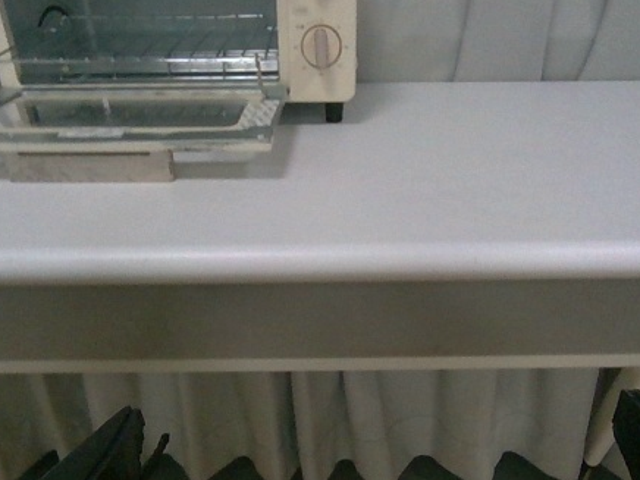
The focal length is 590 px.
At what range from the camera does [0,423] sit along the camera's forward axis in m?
0.910

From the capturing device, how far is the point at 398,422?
3.034 feet

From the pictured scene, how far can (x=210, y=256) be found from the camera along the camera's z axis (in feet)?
1.220

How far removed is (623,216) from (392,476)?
65.6 centimetres

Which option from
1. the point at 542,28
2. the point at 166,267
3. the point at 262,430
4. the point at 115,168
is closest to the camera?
the point at 166,267

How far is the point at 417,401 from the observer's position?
0.915 meters

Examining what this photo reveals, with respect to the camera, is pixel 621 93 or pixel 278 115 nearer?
pixel 278 115

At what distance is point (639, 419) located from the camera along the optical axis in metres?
0.093

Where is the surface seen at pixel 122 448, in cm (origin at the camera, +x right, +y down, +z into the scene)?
(-3.0, 3.2, 8.7)

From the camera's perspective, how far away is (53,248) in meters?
0.372

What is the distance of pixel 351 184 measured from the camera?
47.0 cm

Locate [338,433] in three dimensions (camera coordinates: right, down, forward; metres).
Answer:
(0.029, 0.311, 0.920)

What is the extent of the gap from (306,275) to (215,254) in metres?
0.060

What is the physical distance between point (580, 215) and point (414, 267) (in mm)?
149

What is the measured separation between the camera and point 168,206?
42.5 cm

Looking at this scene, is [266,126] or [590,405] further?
[590,405]

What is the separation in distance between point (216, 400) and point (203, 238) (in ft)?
1.902

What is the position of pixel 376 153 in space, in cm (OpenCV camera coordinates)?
(5.0, -7.6, 52.8)

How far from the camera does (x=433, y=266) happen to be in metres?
0.381

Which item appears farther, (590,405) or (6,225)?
(590,405)

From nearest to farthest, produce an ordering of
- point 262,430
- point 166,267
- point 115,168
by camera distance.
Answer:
1. point 166,267
2. point 115,168
3. point 262,430

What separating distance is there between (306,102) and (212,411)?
0.534 meters

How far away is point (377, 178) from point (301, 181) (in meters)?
0.063
